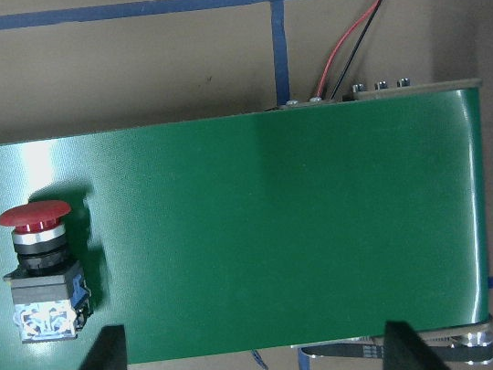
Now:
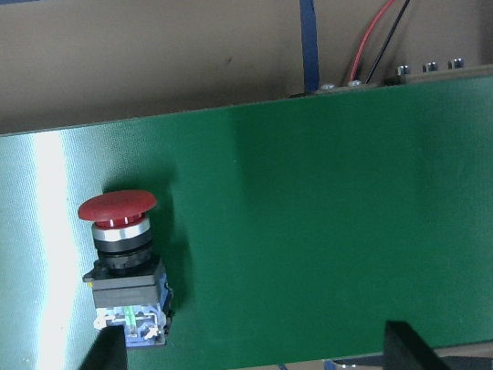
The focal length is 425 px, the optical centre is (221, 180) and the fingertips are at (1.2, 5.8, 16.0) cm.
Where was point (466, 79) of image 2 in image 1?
[410, 97]
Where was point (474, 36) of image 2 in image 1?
[426, 57]
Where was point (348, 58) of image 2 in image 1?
[316, 76]
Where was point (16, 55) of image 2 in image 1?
[18, 73]
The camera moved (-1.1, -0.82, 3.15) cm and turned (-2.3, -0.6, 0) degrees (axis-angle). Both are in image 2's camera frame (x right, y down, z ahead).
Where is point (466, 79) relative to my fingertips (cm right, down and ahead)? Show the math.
In image 1: (410, 97)
Lens distortion: small
Corrected for the turn = (410, 97) rotated by (2.3, 0.6, 0) degrees = (417, 79)
Disparity in x = 417 - 466 = -49 px
Pixels from centre = 417 - 221 = 196 px
Depth = (focal length × move right - pixels from centre × move ahead) / disparity = (425 × (-1.1) - 196 × 3.15) / (-49) = (-467.5 - 617.4) / (-49) = -1084.9 / (-49) = 22.1 cm
Right of the camera = (x - centre x) × depth / focal length = (466 - 221) × 22.1 / 425 = 12.7 cm
Down from the camera = (y - centre y) × depth / focal length = (79 - 180) × 22.1 / 425 = -5.3 cm
From the fingertips = (right, down, depth) - fingertips = (12.7, -5.3, 22.1) - (1.2, 5.8, 16.0) = (11.5, -11.1, 6.1) cm
Between the fingers? no
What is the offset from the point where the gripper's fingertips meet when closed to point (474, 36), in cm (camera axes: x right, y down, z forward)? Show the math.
In image 1: (426, 57)
Lens distortion: small
Corrected for the turn = (426, 57) rotated by (2.3, 0.6, 0) degrees = (434, 38)
Disparity in x = 434 - 474 = -40 px
Pixels from centre = 434 - 221 = 213 px
Depth = (focal length × move right - pixels from centre × move ahead) / disparity = (425 × (-1.1) - 213 × 3.15) / (-40) = (-467.5 - 670.95) / (-40) = -1138.45 / (-40) = 28.5 cm
Right of the camera = (x - centre x) × depth / focal length = (474 - 221) × 28.5 / 425 = 17.0 cm
Down from the camera = (y - centre y) × depth / focal length = (36 - 180) × 28.5 / 425 = -9.7 cm
From the fingertips = (right, down, depth) - fingertips = (17.0, -9.7, 28.5) - (1.2, 5.8, 16.0) = (15.8, -15.5, 12.5) cm
Between the fingers? no
